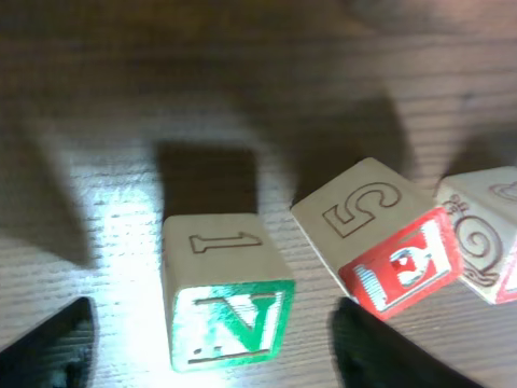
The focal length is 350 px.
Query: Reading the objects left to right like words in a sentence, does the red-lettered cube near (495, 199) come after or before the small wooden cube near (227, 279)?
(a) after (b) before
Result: (a) after
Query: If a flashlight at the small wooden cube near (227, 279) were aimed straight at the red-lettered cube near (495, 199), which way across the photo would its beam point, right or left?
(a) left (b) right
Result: (b) right
